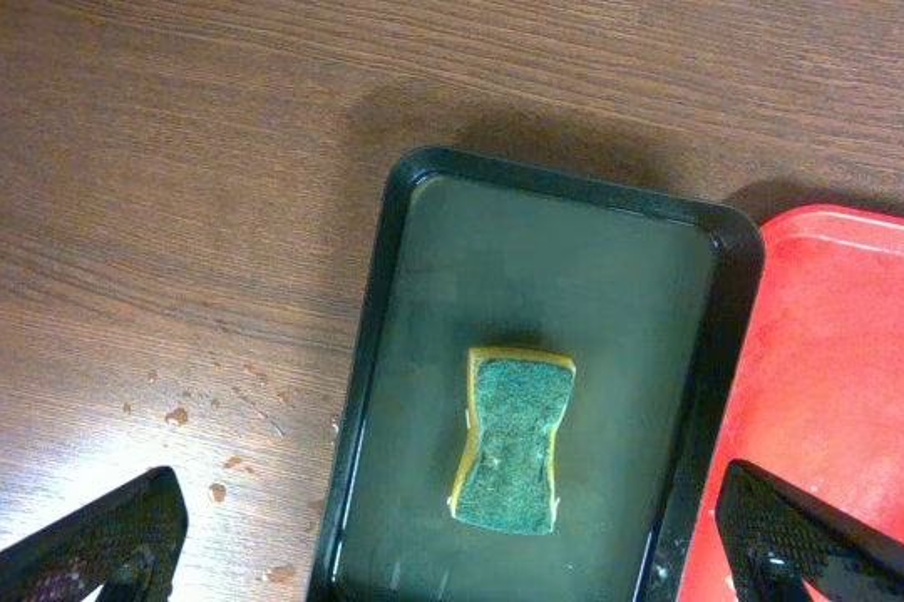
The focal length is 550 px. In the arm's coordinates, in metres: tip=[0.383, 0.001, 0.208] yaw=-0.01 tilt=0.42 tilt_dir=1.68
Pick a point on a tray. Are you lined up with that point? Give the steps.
Tray: pixel (533, 258)
Where the gripper would land: (472, 352)
Error right in the picture ≈ 0.032 m
Error up in the picture ≈ 0.051 m
Picture right, in the arm's axes = (cos(yaw), sin(yaw)) = (cos(-0.01), sin(-0.01)) = (1.000, -0.010)
Picture up, in the arm's axes = (-sin(yaw), cos(yaw)) = (0.010, 1.000)
Move = error right · picture right + error up · picture up = 0.032 · (1.000, -0.010) + 0.051 · (0.010, 1.000) = (0.033, 0.051) m
Goal = tip + move = (0.383, 0.001) + (0.033, 0.051) = (0.416, 0.052) m
Distance to move = √(0.033² + 0.051²) = 0.061 m
Lined up (within 0.02 m)? 0.061 ≥ 0.02, so no
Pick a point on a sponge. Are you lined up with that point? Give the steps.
Sponge: pixel (504, 500)
Where the gripper would land: (472, 352)
Error right in the picture ≈ 0.019 m
Error up in the picture ≈ -0.078 m
Picture right, in the arm's axes = (cos(yaw), sin(yaw)) = (cos(-0.01), sin(-0.01)) = (1.000, -0.010)
Picture up, in the arm's axes = (-sin(yaw), cos(yaw)) = (0.010, 1.000)
Move = error right · picture right + error up · picture up = 0.019 · (1.000, -0.010) + (-0.078) · (0.010, 1.000) = (0.018, -0.078) m
Goal = tip + move = (0.383, 0.001) + (0.018, -0.078) = (0.401, -0.077) m
Distance to move = √(0.018² + (-0.078)²) = 0.080 m
Lined up (within 0.02 m)? 0.080 ≥ 0.02, so no
